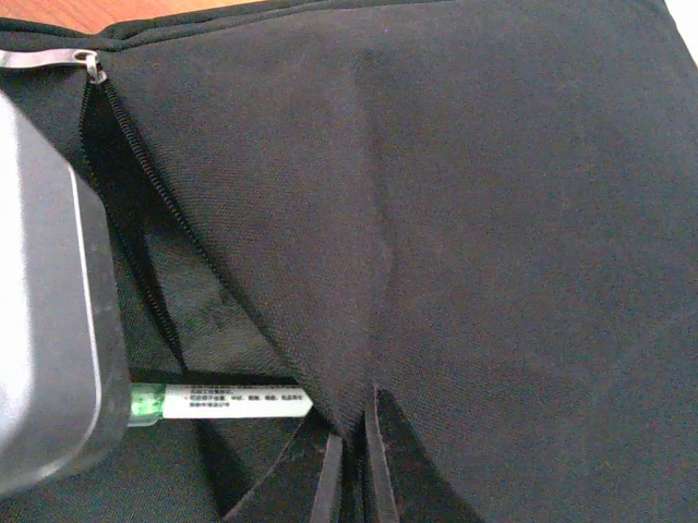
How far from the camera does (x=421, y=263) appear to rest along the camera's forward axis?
0.17 metres

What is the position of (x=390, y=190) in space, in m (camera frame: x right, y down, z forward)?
(0.017, -0.029, 0.176)

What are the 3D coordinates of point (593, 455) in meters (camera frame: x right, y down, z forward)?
(0.106, 0.085, 0.184)

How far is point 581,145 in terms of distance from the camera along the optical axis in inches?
8.60

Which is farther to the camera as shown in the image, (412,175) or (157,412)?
(412,175)

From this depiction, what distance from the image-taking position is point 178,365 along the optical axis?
14.2cm

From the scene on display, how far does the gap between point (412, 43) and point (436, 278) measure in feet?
0.38

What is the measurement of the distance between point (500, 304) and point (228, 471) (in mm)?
127

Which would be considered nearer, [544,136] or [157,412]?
[157,412]

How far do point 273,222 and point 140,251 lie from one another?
6.3cm

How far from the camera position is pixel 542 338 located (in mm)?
193

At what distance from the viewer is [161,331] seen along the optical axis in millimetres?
143

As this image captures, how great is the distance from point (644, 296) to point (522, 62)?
0.14 meters

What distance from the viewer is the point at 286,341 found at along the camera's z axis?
92 millimetres

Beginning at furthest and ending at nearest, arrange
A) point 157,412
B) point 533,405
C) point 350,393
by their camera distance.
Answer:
point 533,405 → point 157,412 → point 350,393

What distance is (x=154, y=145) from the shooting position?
119mm

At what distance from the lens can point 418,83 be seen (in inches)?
7.90
